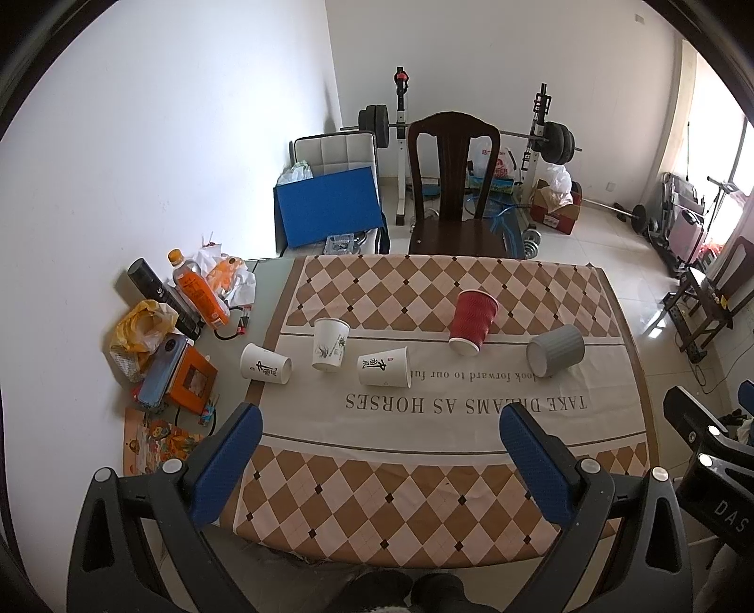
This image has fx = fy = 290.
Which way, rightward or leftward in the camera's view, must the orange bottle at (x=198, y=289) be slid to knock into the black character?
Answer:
rightward
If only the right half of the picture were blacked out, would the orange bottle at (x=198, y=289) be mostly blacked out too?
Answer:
no
